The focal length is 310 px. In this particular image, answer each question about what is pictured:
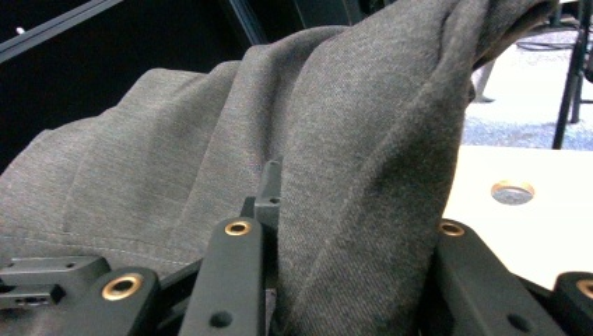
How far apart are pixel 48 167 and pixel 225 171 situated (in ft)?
0.243

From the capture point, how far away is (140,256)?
0.396 ft

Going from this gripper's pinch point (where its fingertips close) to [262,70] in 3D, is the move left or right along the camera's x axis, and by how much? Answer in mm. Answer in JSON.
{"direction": "left", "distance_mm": 21}

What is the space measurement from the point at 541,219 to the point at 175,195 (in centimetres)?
41.5

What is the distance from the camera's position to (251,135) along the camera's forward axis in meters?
0.103

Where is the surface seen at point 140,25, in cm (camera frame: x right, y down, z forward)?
(-56.4, -51.5, 109.6)

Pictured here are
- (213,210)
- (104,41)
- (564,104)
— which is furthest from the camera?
(104,41)

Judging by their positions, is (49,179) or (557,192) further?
(557,192)

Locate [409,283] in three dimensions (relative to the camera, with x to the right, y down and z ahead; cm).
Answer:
(2.3, 2.3, 6.0)

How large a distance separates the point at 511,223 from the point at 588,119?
3.704 feet

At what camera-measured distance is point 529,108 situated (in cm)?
130.0

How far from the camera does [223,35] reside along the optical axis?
1385 millimetres

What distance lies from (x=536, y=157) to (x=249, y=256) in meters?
0.495

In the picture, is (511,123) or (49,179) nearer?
(49,179)

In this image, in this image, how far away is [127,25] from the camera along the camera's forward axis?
1.065 metres

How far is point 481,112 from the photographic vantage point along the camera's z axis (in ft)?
4.568

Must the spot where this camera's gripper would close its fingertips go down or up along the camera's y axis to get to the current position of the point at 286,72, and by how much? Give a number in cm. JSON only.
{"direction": "up", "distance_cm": 4.1}

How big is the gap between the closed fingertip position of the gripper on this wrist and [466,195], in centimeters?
38.1

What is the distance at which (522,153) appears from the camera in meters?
0.432

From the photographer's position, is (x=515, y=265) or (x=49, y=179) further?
(x=515, y=265)

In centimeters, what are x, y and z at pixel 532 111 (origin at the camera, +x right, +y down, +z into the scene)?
(100.5, -24.0, 128.3)

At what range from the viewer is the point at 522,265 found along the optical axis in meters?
0.328

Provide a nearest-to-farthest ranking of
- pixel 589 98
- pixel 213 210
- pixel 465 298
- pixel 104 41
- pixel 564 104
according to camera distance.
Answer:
pixel 465 298
pixel 213 210
pixel 564 104
pixel 104 41
pixel 589 98

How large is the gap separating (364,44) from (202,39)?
4.606 feet

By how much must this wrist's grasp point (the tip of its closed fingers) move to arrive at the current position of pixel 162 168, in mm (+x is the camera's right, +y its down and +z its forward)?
(-60, -6, 5)

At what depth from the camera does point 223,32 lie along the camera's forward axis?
138.2 centimetres
